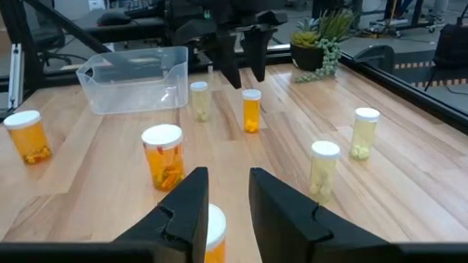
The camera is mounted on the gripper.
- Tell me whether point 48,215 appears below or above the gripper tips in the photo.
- below
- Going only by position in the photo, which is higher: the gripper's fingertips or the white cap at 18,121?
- the white cap at 18,121
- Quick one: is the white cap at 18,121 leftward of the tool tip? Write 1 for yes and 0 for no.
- 1
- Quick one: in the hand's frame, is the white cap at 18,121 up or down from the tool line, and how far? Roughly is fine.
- down 7 centimeters
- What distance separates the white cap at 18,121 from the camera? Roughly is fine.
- 39 centimeters
